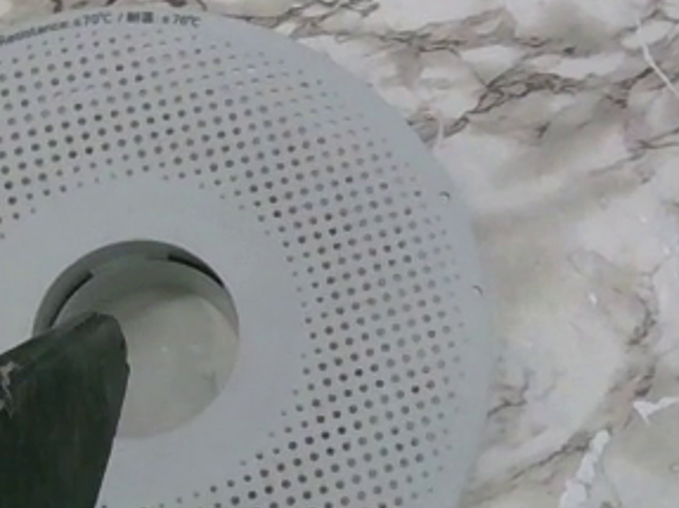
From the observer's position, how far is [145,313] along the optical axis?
0.309m

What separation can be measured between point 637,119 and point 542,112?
3.8 cm

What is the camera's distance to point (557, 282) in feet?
1.218

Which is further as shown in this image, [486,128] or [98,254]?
[486,128]

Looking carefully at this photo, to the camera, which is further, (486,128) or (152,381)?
(486,128)

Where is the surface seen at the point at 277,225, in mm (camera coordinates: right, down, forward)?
(-17, -9, 301)

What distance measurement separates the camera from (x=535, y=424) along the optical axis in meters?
0.358

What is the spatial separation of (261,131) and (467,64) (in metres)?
0.116

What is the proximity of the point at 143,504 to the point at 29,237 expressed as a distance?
0.079m

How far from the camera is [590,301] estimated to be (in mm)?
370

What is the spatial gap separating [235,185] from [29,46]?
0.072 m

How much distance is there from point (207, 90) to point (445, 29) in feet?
0.403

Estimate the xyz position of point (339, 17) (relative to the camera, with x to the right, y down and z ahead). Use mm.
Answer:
(1, -91, 391)

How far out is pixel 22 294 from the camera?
291 millimetres

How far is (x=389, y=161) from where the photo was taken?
0.307 metres

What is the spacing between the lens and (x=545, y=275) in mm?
372

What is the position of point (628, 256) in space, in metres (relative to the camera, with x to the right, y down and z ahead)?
(0.109, 0.001, 0.375)

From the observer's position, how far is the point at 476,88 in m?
0.387

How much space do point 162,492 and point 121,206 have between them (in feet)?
0.261

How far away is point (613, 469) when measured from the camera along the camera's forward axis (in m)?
0.356
